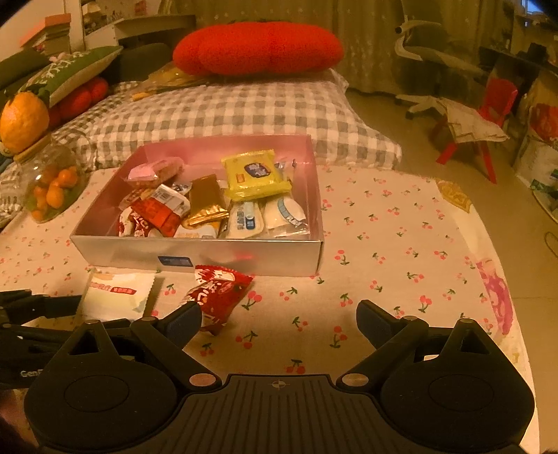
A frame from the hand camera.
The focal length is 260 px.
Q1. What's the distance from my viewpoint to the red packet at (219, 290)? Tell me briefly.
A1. Close to 196 millimeters.

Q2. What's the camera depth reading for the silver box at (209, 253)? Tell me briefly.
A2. Estimated at 208 millimeters.

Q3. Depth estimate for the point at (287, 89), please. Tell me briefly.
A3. Maybe 401 millimeters.

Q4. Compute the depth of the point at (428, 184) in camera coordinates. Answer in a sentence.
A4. It's about 332 millimeters away.

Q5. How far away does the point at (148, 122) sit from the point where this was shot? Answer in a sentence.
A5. It's about 367 millimeters away.

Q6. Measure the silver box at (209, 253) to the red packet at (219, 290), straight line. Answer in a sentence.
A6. My estimate is 32 millimeters.

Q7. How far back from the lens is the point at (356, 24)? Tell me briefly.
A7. Looks like 1295 millimeters.

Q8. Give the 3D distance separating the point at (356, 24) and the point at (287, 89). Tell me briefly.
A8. Looks like 1618 millimeters.

